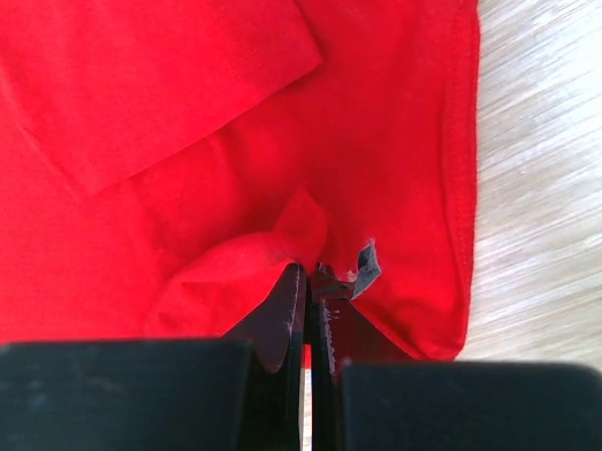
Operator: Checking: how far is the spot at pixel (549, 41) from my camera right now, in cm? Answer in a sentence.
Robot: The distance between the lens and the spot at pixel (549, 41) is 16.1 centimeters.
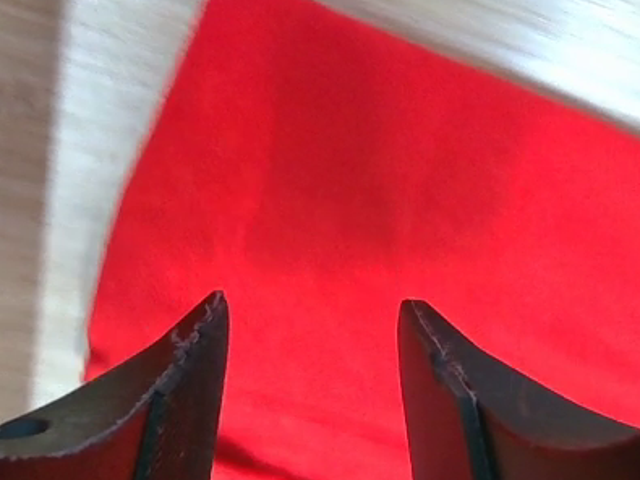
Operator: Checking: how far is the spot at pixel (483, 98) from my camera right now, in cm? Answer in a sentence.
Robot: The distance between the lens and the spot at pixel (483, 98) is 13.8 centimeters.
